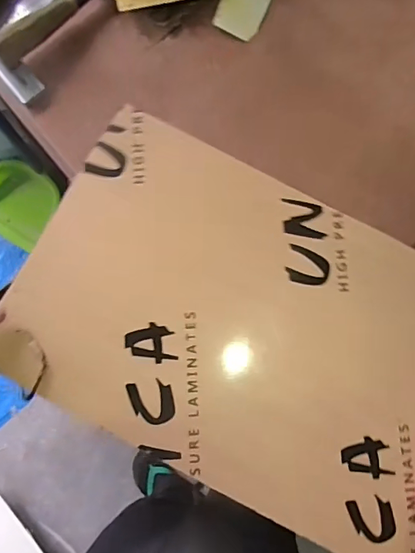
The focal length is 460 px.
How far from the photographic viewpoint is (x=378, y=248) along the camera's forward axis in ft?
1.989

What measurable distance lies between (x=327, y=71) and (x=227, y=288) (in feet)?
1.117

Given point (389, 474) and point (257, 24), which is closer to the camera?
point (389, 474)

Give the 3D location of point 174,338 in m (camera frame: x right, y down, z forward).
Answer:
(-0.040, 0.078, 0.566)

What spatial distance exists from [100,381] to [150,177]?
266 mm

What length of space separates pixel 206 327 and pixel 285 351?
0.337 feet

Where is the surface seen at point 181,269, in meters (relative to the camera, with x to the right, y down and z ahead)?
(-0.032, -0.007, 0.593)

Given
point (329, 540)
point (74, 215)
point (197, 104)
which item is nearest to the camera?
point (329, 540)

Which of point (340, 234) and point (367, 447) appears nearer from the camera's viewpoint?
point (367, 447)

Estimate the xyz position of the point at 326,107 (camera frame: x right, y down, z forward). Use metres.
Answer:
(0.164, -0.228, 0.665)

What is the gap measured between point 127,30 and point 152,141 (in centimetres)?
19.1

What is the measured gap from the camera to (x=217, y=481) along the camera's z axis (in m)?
0.524

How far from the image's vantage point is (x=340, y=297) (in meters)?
0.585

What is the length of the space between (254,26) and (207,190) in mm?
267

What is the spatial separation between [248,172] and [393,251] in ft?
0.703

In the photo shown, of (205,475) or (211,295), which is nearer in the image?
(205,475)

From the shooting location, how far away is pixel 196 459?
0.529 m

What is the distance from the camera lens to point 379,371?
1.845 feet

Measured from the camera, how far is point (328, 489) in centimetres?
52.7

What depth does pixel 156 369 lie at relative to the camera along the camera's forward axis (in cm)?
55.4

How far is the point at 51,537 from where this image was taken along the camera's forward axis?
49.60 inches

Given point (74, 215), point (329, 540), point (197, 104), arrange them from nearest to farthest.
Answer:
point (329, 540) < point (74, 215) < point (197, 104)

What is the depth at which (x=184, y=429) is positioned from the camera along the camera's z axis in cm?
53.8
